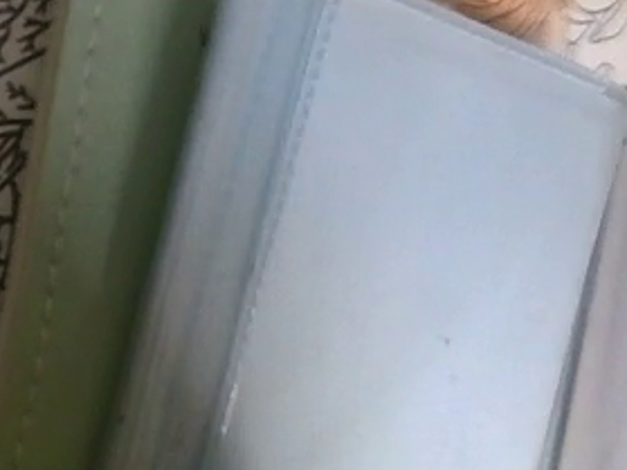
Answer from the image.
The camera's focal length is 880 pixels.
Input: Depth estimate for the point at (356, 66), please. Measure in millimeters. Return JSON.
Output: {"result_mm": 100}
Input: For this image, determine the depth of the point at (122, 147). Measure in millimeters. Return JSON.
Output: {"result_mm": 91}
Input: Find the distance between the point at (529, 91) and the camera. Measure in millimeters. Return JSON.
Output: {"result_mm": 120}
